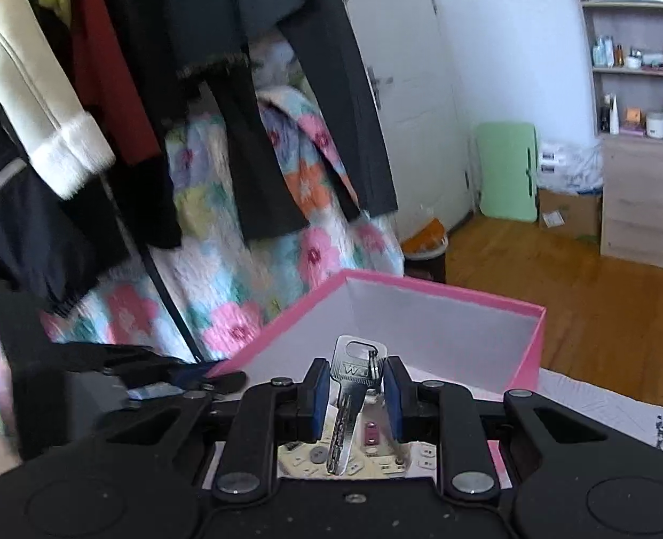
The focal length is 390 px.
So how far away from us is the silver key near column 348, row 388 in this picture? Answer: about 12.4 centimetres
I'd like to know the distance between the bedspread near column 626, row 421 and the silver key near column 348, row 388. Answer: about 30.4 centimetres
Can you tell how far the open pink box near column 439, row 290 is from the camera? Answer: about 33.1 centimetres
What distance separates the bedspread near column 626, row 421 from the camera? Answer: about 26.1 centimetres
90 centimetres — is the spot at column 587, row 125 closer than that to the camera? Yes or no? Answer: no
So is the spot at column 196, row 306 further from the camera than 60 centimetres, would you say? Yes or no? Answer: yes
